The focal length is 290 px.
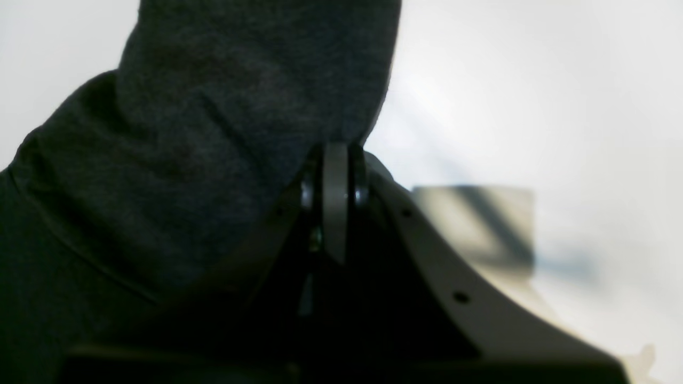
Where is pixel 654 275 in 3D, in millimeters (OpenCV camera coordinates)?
(100, 27, 92)

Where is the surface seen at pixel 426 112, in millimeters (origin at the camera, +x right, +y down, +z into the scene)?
(30, -29, 105)

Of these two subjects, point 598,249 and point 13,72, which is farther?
point 13,72

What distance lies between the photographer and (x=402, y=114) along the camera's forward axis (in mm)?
107

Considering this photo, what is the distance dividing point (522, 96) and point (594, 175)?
3.4cm

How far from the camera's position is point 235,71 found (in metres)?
0.121

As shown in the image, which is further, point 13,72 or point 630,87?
point 13,72

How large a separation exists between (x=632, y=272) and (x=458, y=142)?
2.74 inches

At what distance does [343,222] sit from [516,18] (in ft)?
0.288

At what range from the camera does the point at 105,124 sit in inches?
5.41

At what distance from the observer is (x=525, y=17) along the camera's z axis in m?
0.095

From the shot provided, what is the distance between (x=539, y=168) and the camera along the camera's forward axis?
9.8 cm

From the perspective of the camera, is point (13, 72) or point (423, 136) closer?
point (423, 136)

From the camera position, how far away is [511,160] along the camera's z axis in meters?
0.100

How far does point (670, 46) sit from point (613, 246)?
0.063m

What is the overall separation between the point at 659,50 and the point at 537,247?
70mm

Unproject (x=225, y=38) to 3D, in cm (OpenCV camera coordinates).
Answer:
(-4.8, -6.4, 12.0)

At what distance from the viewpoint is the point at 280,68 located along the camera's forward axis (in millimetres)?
117

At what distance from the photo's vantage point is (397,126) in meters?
0.108

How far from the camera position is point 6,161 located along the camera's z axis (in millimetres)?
162

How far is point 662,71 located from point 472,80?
5.4 centimetres
